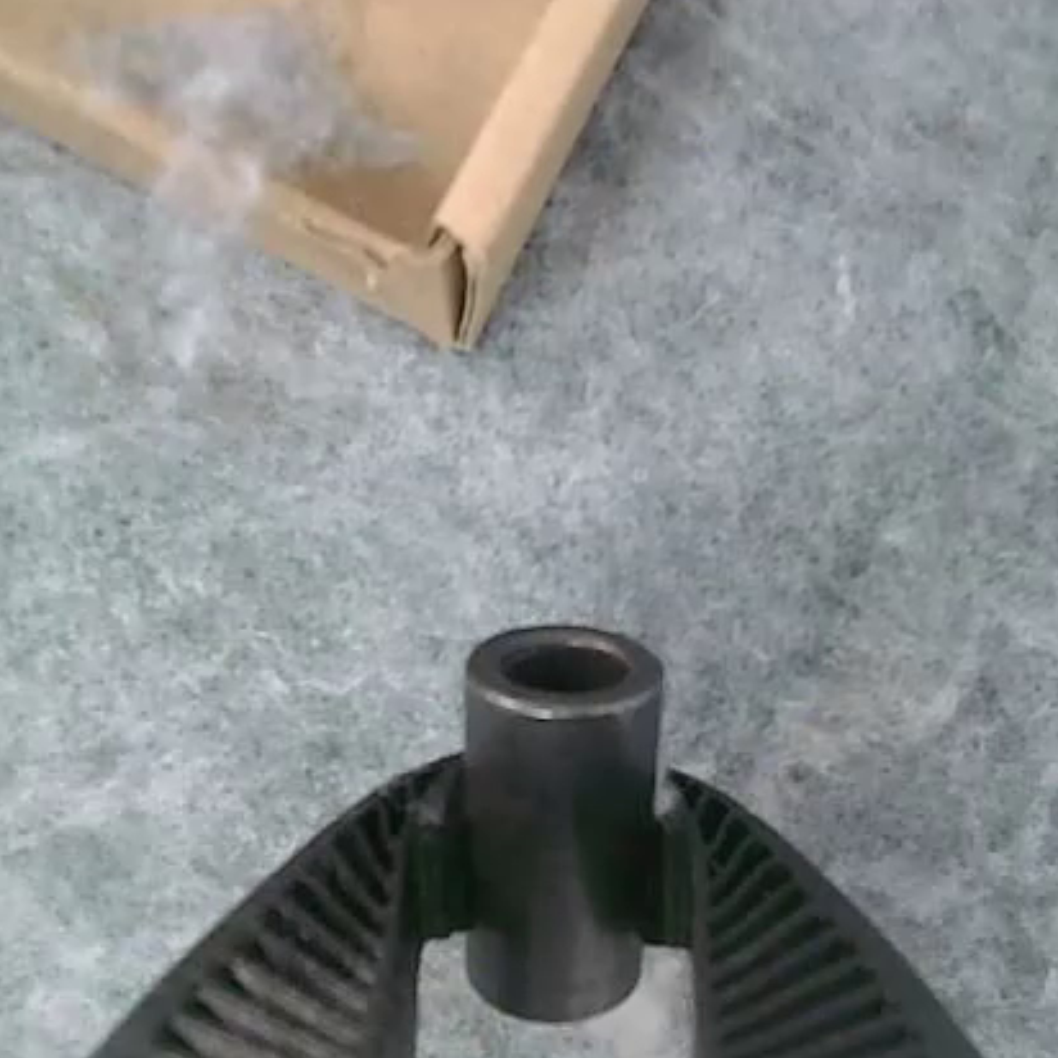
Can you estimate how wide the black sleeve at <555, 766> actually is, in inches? 0.8in or so.
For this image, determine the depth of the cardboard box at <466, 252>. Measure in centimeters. About 11.3cm from the camera.
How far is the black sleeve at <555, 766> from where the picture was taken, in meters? About 0.110m from the camera.
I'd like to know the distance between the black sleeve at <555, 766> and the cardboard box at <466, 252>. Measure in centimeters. I get 5.1cm.
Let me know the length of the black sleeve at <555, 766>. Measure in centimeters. I'd put the black sleeve at <555, 766> at 4.1cm.
